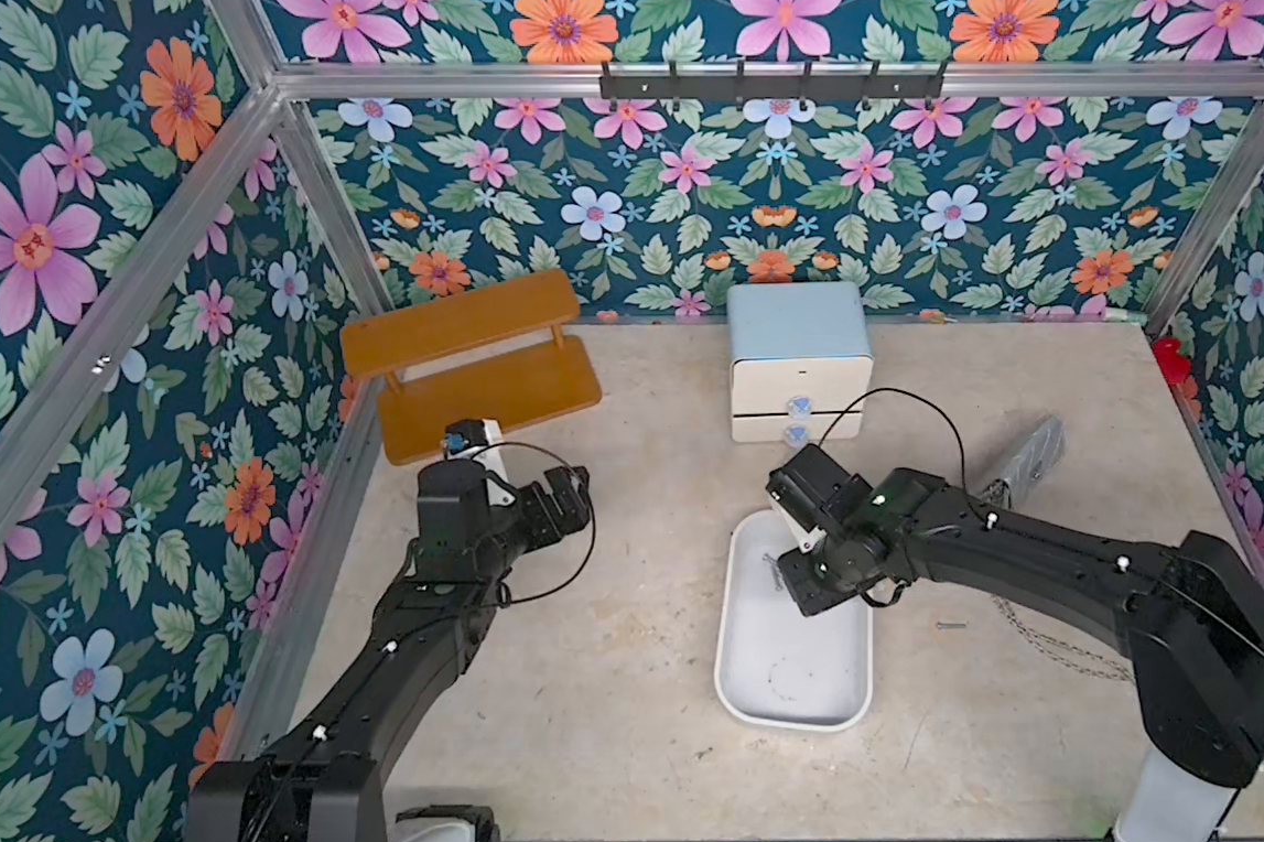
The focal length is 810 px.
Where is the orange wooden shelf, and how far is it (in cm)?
(559, 377), 116.1 cm
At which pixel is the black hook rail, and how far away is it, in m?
(673, 85), 0.933 m
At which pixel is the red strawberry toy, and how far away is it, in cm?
(1175, 366), 119.5 cm
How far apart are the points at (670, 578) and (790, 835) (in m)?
0.304
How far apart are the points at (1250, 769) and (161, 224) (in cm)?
97.5
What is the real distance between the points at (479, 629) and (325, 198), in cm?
69.0
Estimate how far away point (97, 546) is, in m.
0.730
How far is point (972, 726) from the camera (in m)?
0.855
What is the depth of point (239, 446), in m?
0.931
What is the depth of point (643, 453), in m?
1.076
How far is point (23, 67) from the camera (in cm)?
64.7
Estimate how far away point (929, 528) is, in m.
0.605
